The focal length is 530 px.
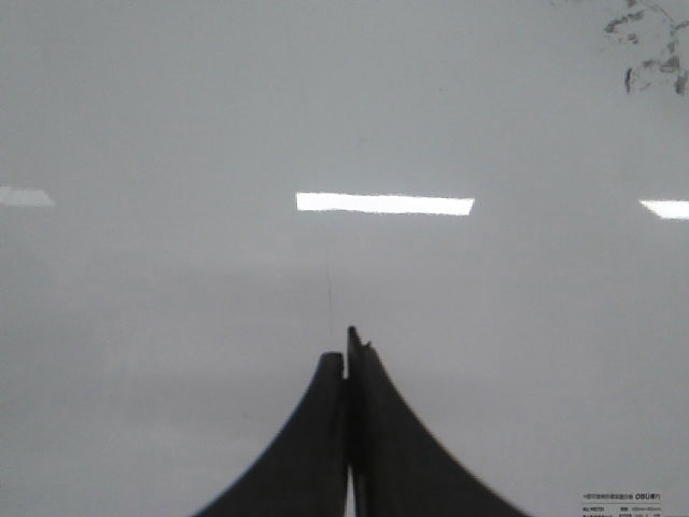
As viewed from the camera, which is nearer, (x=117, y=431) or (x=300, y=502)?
(x=300, y=502)

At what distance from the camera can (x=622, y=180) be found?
0.31 meters

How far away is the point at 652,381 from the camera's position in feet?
1.01

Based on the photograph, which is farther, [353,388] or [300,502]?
[353,388]

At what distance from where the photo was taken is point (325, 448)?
0.252ft

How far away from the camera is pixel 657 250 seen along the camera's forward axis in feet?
1.00

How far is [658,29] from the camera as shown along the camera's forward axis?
0.31 m

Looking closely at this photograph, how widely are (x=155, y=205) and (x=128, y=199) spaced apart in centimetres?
1.6

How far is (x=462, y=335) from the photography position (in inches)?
12.06

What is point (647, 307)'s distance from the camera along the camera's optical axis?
0.30m

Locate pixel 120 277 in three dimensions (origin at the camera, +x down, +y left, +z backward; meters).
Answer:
(0.018, 0.129, -0.312)

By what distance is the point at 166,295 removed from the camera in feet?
1.02

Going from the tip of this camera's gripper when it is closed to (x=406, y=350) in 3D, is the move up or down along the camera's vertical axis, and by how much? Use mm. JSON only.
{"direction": "down", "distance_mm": 28}

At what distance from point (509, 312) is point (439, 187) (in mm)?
83

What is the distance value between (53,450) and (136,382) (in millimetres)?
62

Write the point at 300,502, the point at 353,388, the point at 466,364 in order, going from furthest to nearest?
1. the point at 466,364
2. the point at 353,388
3. the point at 300,502

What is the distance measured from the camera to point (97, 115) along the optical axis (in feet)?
1.03

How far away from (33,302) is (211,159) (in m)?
0.13

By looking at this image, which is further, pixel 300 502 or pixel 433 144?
pixel 433 144

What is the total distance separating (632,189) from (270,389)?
0.24m

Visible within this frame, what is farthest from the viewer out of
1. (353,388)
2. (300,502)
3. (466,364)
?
(466,364)

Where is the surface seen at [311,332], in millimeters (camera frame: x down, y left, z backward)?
(50, 17, -306)

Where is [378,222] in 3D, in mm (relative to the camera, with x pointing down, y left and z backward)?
(-14, -22, -309)

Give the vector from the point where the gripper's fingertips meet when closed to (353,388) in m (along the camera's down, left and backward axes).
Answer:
(-0.006, 0.001, 0.021)

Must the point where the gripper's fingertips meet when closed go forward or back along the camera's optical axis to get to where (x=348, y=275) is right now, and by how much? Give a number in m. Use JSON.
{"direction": "forward", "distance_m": 0.191}

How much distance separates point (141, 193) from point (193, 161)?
0.04 meters

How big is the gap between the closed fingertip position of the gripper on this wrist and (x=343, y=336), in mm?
187
